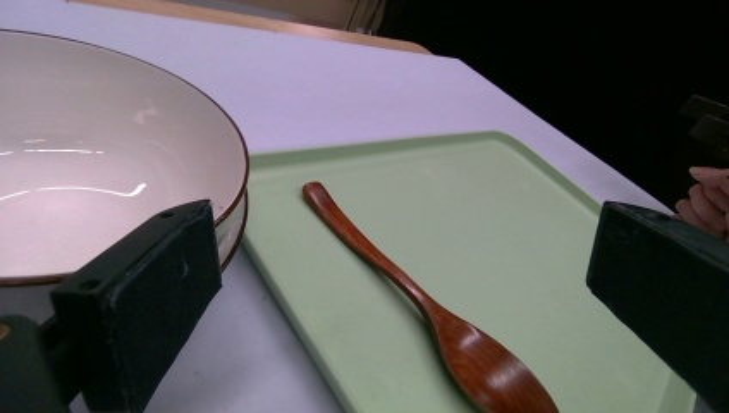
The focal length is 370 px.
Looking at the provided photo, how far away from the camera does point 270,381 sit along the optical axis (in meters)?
0.158

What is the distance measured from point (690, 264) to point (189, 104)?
187 millimetres

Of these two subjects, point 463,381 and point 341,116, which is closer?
point 463,381

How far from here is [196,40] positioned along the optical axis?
34.1 centimetres

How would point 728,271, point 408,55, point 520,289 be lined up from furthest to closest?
point 408,55 > point 520,289 > point 728,271

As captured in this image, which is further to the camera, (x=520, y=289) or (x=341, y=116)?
(x=341, y=116)

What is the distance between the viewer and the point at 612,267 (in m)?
0.085

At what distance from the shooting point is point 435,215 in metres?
0.287

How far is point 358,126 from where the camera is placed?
1.144 ft

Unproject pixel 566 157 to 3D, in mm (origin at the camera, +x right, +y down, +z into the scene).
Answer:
(286, -68, 520)

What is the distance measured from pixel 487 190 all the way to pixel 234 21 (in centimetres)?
37.3

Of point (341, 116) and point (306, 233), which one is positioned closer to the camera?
point (306, 233)

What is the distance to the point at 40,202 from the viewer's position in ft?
0.543

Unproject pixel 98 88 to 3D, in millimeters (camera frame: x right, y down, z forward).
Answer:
(-123, -55, 172)

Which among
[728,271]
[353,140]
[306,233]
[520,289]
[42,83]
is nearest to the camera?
[728,271]

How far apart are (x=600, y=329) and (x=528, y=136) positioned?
33.0 centimetres

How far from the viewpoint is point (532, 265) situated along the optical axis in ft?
0.944

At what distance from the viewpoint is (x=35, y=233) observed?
0.512 ft

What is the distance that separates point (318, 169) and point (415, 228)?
3.19 inches

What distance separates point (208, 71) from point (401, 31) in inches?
55.87

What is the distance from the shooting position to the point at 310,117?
0.323 meters

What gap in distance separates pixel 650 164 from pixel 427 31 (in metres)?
0.909

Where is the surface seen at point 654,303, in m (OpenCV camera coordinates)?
(0.059, 0.020, 0.075)
